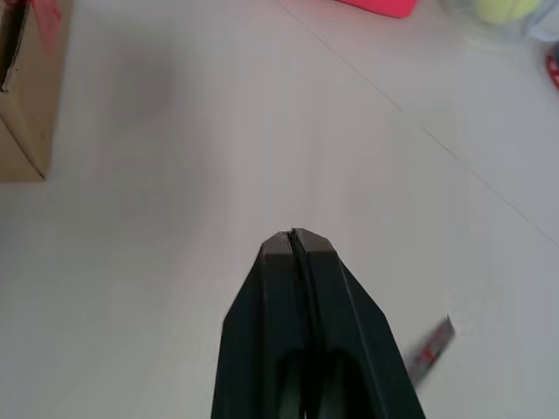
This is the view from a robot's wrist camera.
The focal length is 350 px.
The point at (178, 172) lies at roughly 19.9 centimeters from the camera.
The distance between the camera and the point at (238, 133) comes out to 22.2 centimeters.
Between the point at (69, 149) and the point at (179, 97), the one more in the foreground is the point at (69, 149).
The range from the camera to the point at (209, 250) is 18.3 centimeters.
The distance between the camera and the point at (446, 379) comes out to 18.3 centimeters.
